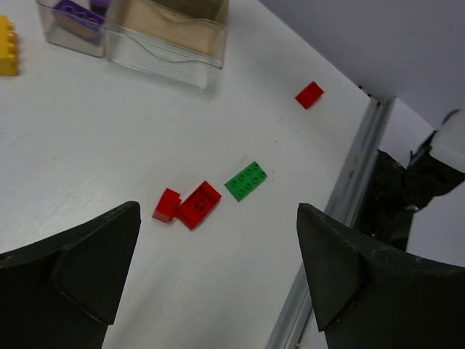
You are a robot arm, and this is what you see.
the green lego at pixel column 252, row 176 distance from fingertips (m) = 0.279
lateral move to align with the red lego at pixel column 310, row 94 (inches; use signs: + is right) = +6.2
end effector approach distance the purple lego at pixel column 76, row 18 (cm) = 29.2
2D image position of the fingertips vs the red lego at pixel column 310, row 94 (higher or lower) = lower
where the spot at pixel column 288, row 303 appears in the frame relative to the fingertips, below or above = below
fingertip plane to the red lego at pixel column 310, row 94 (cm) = 37.1
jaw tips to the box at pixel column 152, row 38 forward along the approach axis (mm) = 379
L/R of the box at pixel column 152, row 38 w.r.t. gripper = left
